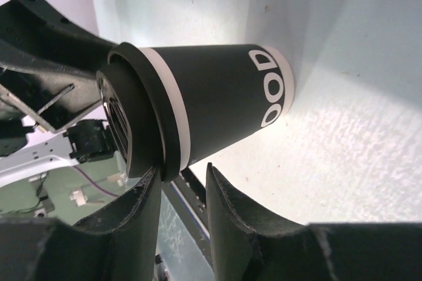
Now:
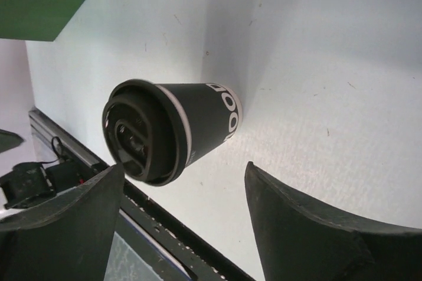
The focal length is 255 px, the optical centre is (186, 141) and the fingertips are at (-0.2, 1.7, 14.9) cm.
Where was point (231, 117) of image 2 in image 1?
[270, 110]
